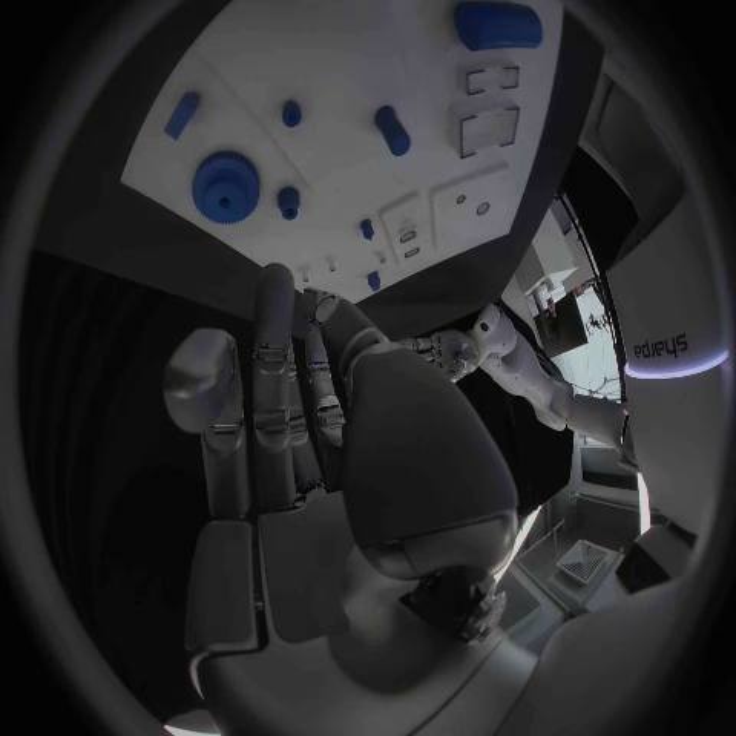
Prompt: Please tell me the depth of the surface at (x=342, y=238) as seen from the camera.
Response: ~0.248 metres

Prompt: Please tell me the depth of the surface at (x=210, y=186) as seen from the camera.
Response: ~0.115 metres

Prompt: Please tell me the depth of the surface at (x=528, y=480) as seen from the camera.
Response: ~0.964 metres

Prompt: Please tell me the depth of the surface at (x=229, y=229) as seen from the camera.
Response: ~0.174 metres

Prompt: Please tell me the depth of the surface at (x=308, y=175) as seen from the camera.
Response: ~0.154 metres

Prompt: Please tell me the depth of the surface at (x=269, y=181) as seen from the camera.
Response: ~0.150 metres

